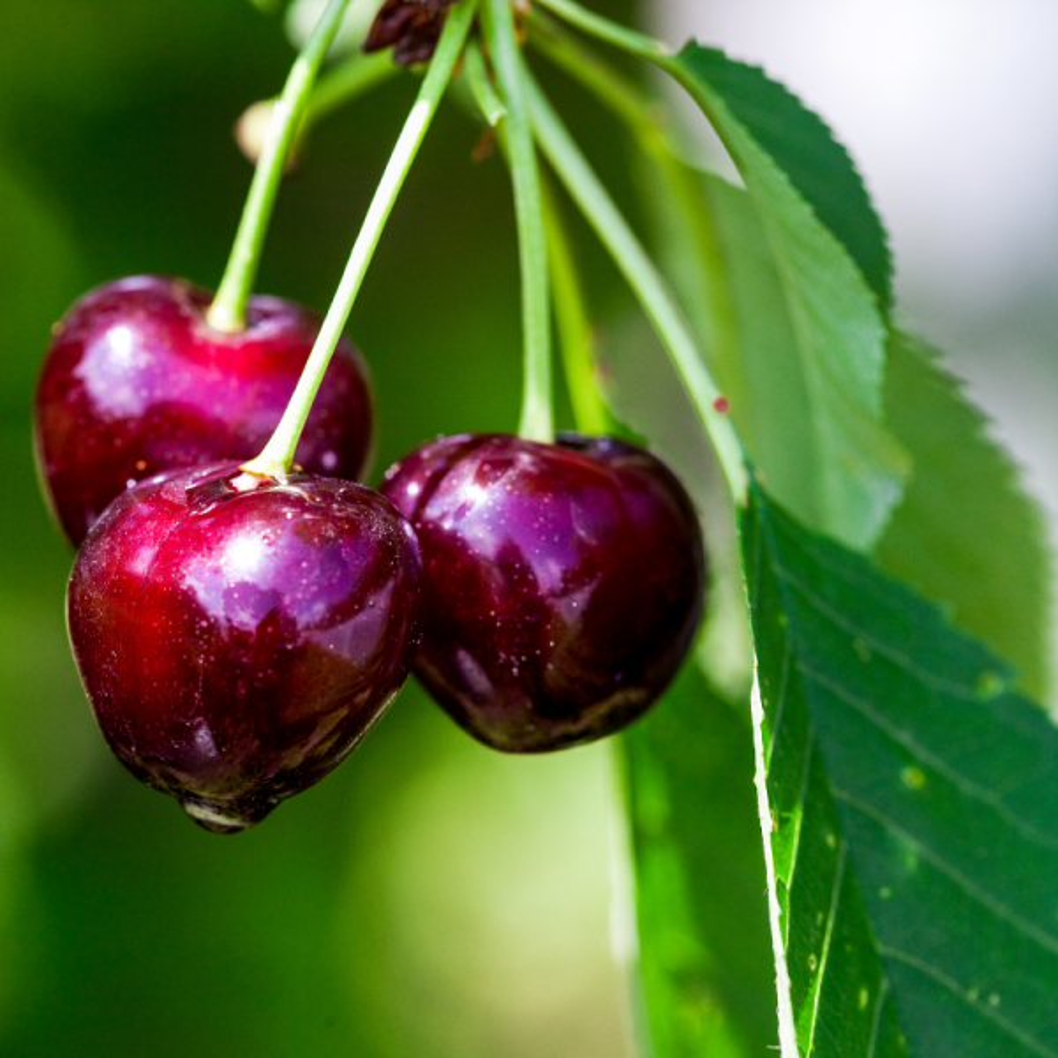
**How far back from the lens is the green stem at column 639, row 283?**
Estimated at 14.6 centimetres.

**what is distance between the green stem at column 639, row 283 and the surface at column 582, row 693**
My estimate is 3.3 centimetres.

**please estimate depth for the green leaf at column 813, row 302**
14.8 centimetres.

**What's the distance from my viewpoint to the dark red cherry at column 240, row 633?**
Estimated at 12.0 centimetres.

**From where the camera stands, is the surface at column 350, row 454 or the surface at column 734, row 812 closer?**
the surface at column 350, row 454

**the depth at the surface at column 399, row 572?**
Around 12.4 centimetres.

